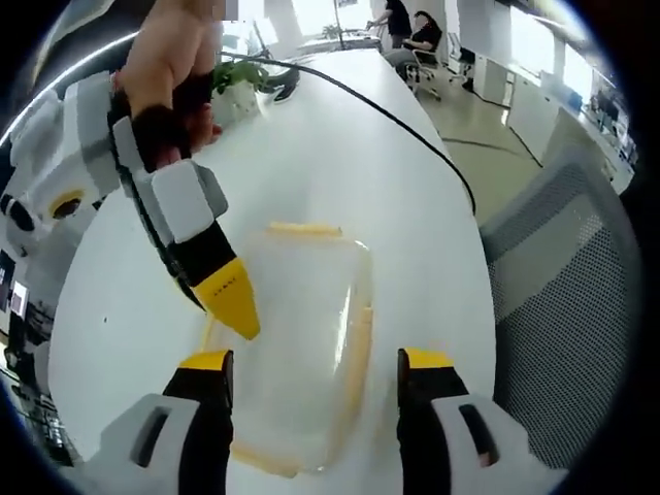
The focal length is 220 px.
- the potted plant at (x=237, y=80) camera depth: 40.9 centimetres
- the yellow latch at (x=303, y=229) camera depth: 27.1 centimetres
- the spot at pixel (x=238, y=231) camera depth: 29.1 centimetres
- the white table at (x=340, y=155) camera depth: 34.3 centimetres
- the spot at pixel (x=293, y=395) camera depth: 17.0 centimetres
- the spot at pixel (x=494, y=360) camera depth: 14.7 centimetres
